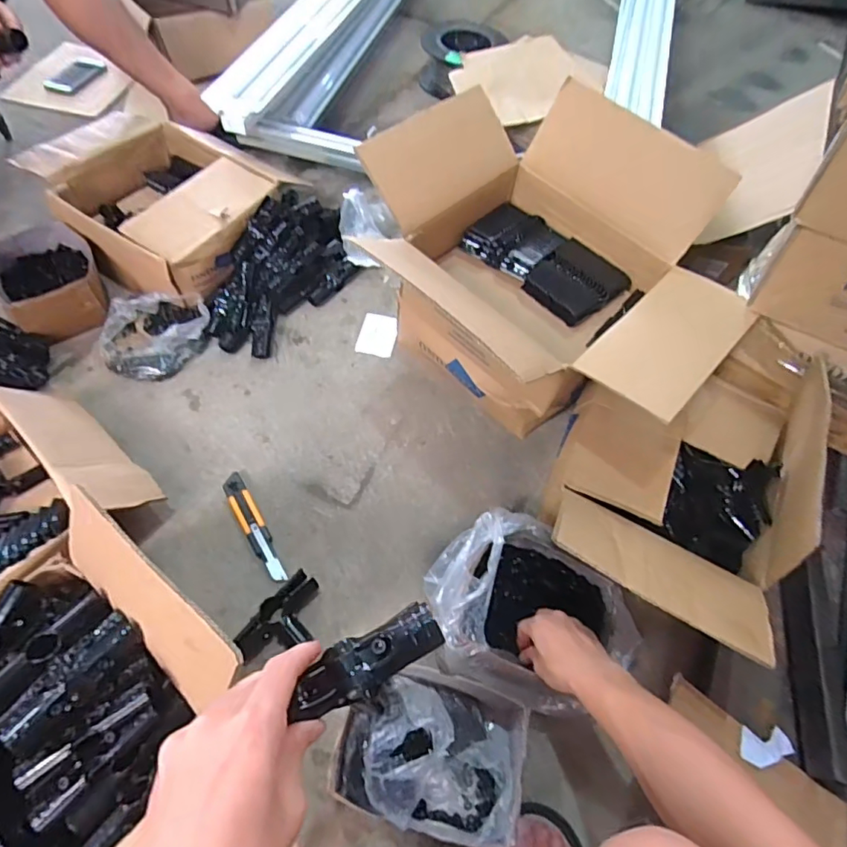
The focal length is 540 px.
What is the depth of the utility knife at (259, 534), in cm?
81.3
